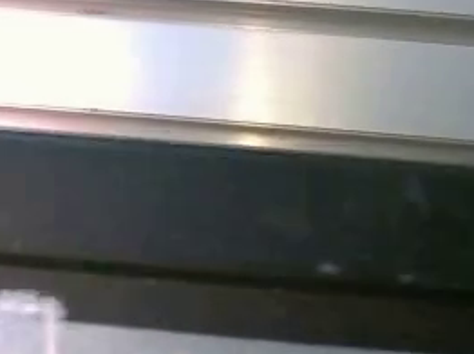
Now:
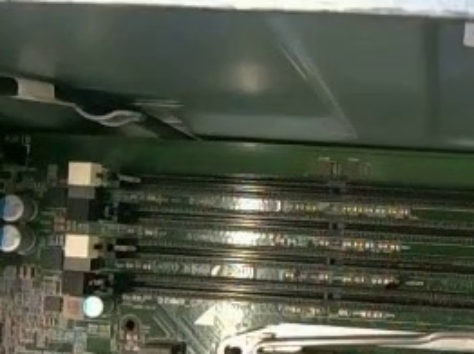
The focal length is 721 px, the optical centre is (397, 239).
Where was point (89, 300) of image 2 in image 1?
out of view
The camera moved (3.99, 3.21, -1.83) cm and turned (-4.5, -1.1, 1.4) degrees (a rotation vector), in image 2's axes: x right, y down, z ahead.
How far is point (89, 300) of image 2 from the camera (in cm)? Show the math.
Match in image 1: out of view, so can't triangulate
Estimated depth ≈ 20.7 cm
